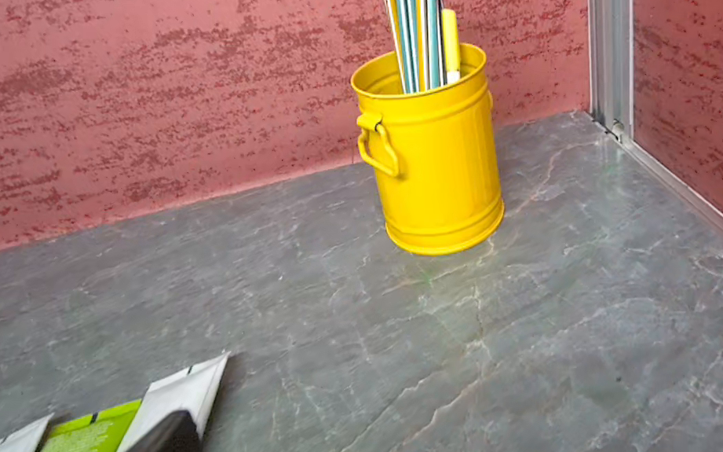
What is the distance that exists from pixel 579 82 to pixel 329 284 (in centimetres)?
34.1

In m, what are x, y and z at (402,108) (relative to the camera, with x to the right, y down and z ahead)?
(0.027, -0.069, 0.326)

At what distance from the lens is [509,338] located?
0.986 ft

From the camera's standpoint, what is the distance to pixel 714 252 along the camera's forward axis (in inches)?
11.96

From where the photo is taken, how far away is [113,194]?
547mm

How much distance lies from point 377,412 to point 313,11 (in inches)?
13.02

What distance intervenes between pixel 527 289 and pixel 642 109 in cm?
27.2

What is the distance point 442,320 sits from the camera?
12.88 inches

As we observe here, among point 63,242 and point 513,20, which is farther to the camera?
point 63,242

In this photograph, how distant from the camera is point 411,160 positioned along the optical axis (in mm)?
344

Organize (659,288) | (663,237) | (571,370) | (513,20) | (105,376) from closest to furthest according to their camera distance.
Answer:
(571,370) < (659,288) < (663,237) < (105,376) < (513,20)

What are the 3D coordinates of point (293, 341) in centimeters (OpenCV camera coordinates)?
(-3.7, 6.2, 34.9)

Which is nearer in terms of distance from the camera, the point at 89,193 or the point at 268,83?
the point at 268,83

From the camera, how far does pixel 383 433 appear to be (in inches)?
10.99

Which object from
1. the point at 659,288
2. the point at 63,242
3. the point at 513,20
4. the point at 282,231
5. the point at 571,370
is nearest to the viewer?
the point at 571,370

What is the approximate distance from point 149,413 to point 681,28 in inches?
17.58

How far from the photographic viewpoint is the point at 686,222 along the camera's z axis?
33.1cm

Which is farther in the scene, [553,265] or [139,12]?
[139,12]

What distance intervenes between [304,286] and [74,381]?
140 millimetres

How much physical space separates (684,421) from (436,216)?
0.185 meters

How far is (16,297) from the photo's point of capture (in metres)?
0.467

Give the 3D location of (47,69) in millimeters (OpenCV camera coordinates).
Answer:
(-256, -126, 488)

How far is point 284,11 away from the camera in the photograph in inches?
18.65
